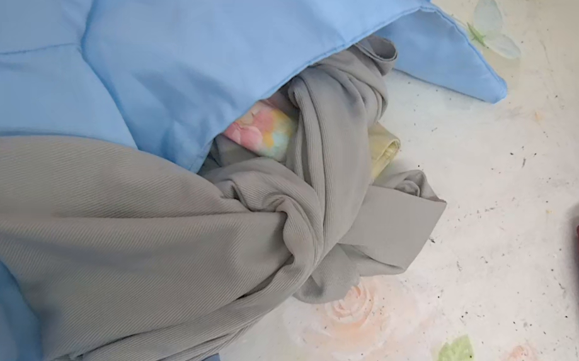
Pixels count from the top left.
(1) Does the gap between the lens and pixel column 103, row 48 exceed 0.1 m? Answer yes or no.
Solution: Yes.
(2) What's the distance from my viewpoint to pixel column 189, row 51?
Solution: Relative to the camera, pixel column 189, row 51 sits at a depth of 0.248 m.
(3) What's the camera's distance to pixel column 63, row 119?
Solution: The z-distance from the camera to pixel column 63, row 119 is 0.237 m.
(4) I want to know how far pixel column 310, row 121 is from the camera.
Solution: Pixel column 310, row 121 is at a depth of 0.268 m.
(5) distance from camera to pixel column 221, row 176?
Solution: In this image, the depth of pixel column 221, row 176 is roughly 0.252 m.
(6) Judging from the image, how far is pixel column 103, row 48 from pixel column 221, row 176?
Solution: As the crow flies, pixel column 103, row 48 to pixel column 221, row 176 is 0.079 m.
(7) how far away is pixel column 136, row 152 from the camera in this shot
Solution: From where the picture was taken, pixel column 136, row 152 is about 0.239 m away.
